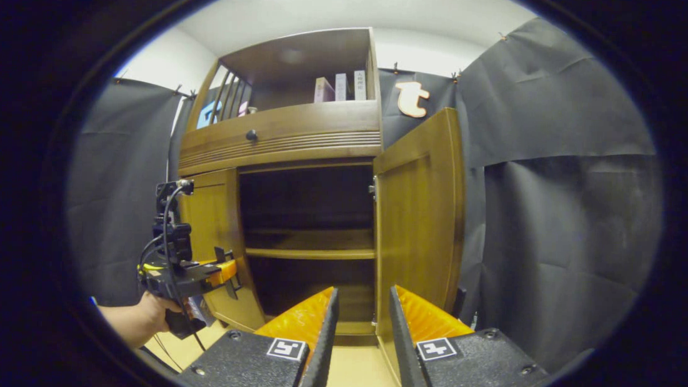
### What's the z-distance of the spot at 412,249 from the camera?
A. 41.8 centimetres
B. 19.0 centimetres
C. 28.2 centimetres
B.

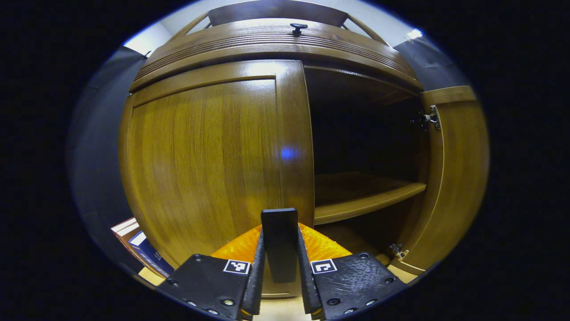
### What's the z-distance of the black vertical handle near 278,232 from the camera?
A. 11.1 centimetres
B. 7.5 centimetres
A.

